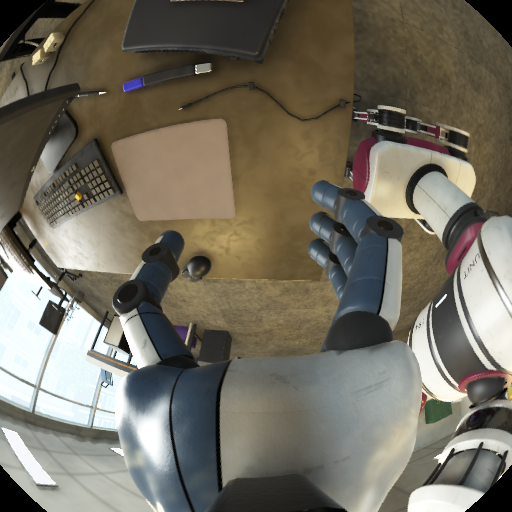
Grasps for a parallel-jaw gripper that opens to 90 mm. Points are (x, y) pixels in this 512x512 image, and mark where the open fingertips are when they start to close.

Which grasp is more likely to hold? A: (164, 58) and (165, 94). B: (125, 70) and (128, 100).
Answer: A

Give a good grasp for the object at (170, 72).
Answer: [[165, 64], [167, 87]]

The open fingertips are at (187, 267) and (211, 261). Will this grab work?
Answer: No

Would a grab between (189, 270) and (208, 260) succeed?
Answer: No

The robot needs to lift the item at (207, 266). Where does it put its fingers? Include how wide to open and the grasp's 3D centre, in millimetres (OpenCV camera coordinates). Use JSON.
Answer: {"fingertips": [[182, 265], [213, 267]], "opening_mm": 90, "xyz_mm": [-157, 27, 520]}

